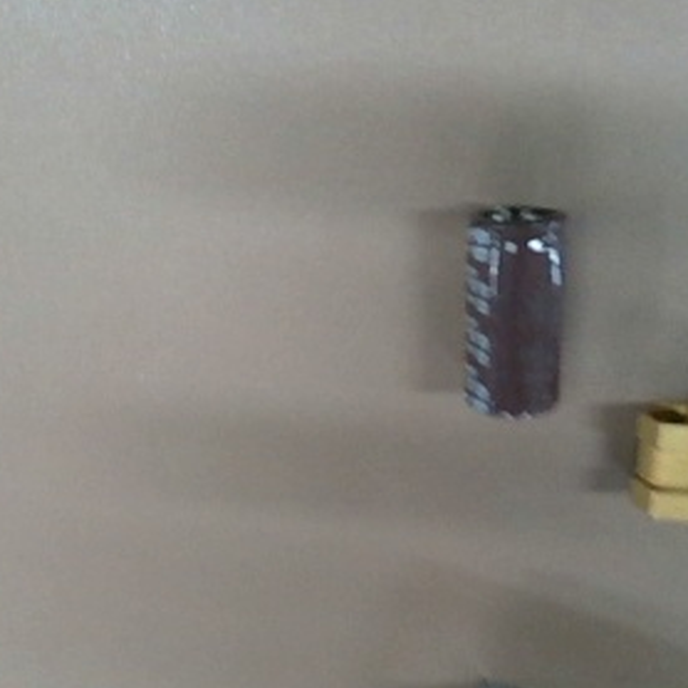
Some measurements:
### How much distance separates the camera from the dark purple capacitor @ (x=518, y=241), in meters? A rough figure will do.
approximately 0.29 m

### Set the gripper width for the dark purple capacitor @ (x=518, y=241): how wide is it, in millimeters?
approximately 29 mm

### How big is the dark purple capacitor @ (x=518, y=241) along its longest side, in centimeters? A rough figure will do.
approximately 7 cm

